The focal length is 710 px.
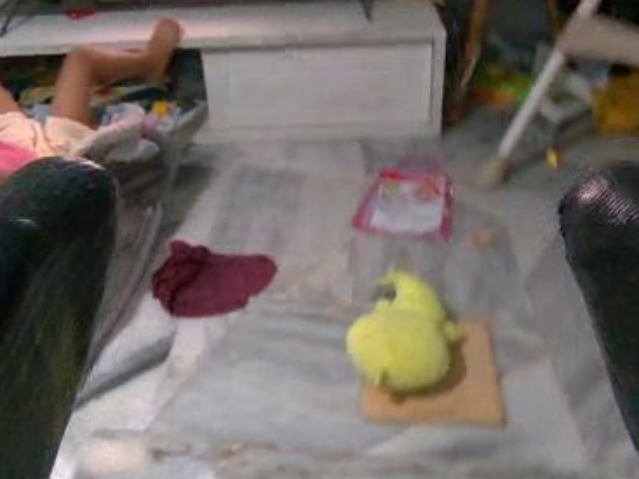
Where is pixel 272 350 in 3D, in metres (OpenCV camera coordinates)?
(-0.076, 0.174, 1.142)

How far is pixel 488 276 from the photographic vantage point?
1257 mm

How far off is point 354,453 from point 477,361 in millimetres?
247

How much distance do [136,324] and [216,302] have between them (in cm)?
13.9

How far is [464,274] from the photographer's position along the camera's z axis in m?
1.26

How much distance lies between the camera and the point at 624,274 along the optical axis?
0.09 meters

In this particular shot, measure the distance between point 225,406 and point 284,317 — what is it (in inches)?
7.75

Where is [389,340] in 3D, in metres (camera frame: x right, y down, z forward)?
(0.100, 0.144, 1.051)

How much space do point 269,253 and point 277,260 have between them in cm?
2.9

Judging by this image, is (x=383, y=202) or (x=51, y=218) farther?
(x=383, y=202)

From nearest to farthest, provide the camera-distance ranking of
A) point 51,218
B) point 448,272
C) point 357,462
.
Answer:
point 51,218 < point 357,462 < point 448,272

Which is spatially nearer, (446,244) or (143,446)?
(143,446)

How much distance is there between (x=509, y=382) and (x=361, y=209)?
483mm

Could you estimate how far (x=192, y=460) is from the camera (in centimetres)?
99.4

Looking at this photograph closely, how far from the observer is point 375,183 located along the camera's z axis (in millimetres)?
1499

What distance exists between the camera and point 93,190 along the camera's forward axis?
3.65 inches

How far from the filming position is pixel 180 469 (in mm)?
983

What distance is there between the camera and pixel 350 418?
3.403ft

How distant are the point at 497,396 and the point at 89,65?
2.986ft

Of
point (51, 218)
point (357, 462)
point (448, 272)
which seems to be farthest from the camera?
point (448, 272)

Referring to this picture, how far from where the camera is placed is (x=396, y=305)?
1.11 meters

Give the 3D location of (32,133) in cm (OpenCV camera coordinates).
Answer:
(-51.8, -19.0, 123.4)
